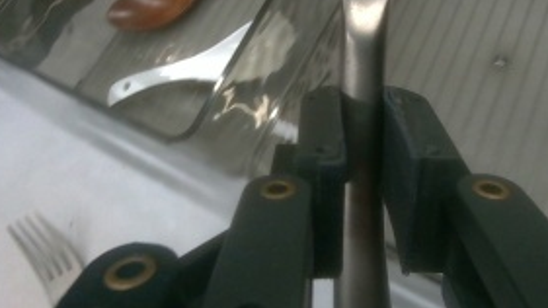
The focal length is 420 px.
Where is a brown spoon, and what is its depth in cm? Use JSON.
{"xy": [153, 6], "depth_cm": 28.8}
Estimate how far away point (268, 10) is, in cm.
20.4
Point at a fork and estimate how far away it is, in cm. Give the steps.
Pixel: (55, 262)
Edges: (32, 264), (69, 241)
Apparent size = sqrt((69 - 32)^2 + (264 - 241)^2) = 44 px
Actual size: about 2.5 cm
Distance from the camera = focal length * actual size / apparent size = 420 * 2.5 / 44 = 23.9 cm
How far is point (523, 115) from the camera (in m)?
0.232
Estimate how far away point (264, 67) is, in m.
0.220
